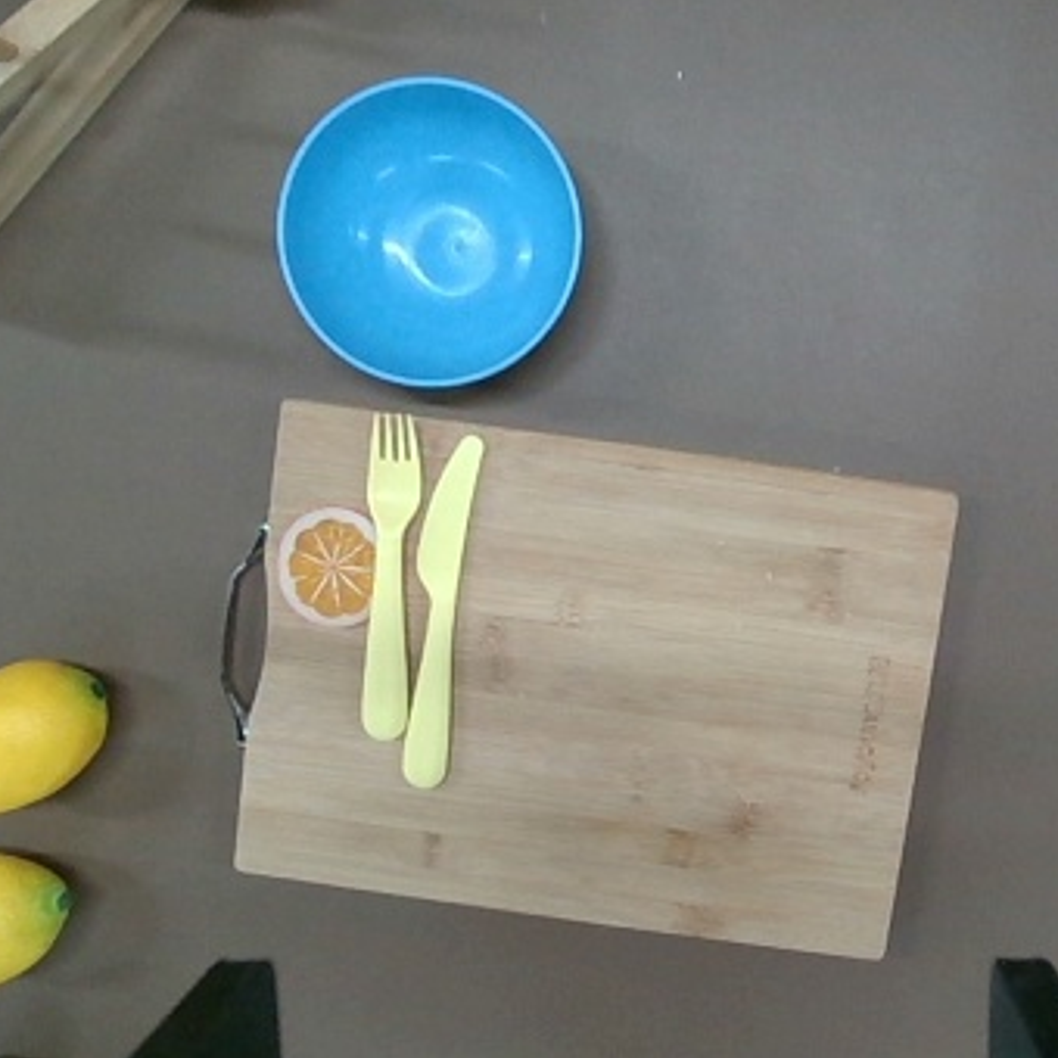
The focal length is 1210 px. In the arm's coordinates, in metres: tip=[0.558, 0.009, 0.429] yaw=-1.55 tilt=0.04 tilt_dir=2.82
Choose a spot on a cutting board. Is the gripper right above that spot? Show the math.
Cutting board: pixel (698, 639)
Spot straight below the gripper: (705, 544)
Gap right in the picture ≈ -0.004 m
Gap up in the picture ≈ -0.047 m
Picture right, in the arm's axes = (cos(yaw), sin(yaw)) = (cos(-1.55), sin(-1.55)) = (0.021, -1.000)
Picture up, in the arm's axes = (-sin(yaw), cos(yaw)) = (1.000, 0.021)
Move = gap right · picture right + gap up · picture up = -0.004 · (0.021, -1.000) + (-0.047) · (1.000, 0.021) = (-0.047, 0.003) m
Target = tip + move = (0.558, 0.009) + (-0.047, 0.003) = (0.511, 0.012) m
Length of the move = √((-0.047)² + 0.003²) = 0.047 m
Lined up (within 0.02 m)? 0.047 ≥ 0.02, so no
